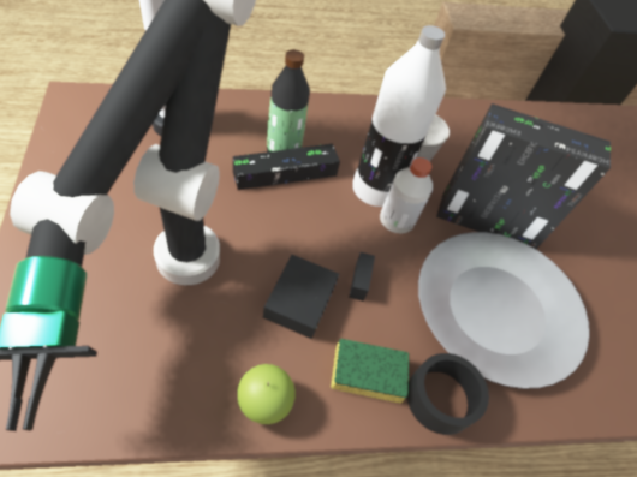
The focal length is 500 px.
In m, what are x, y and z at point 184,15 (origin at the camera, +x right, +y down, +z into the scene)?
(-0.136, -0.227, 0.498)

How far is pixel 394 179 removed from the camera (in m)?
0.792

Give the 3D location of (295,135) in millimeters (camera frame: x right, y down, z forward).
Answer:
(-41, -179, 856)

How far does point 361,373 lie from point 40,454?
1.347 ft

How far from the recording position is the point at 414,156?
0.794 m

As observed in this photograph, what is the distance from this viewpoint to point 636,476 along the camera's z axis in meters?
1.388

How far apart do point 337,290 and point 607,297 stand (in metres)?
0.450

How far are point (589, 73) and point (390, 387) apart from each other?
1324 mm

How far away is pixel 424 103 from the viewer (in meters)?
0.694

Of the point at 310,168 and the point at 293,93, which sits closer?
the point at 293,93

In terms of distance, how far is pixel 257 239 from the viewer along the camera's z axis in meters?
0.805

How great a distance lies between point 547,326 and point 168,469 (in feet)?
3.142

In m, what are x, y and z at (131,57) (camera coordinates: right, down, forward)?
(-0.197, -0.191, 0.513)

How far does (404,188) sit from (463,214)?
14.5 centimetres

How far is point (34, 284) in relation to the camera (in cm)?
48.1

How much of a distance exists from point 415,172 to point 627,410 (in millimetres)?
455

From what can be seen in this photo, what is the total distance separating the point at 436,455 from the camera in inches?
52.74

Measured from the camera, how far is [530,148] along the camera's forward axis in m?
0.714

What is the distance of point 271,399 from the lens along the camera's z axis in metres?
0.599
